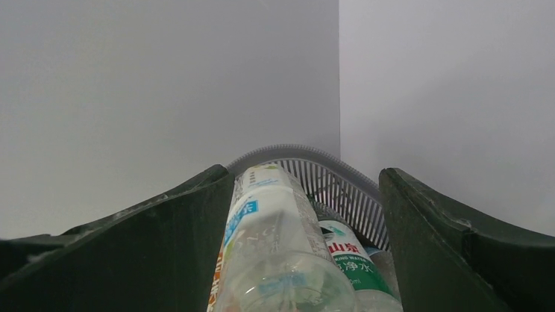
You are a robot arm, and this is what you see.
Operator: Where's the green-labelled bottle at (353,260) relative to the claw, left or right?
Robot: right
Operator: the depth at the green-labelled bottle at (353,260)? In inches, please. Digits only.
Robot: 8.6
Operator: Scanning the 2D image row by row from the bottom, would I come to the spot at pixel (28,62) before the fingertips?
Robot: no
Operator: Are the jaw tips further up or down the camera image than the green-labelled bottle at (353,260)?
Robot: up
